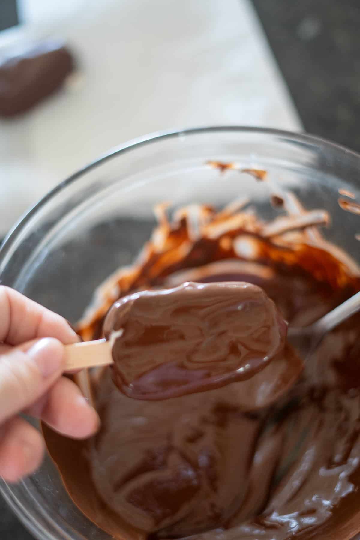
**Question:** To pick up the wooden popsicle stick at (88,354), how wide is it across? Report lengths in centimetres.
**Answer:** Maybe 1.2 cm.

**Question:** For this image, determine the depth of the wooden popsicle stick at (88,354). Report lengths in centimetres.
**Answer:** Depth: 35.1 cm.

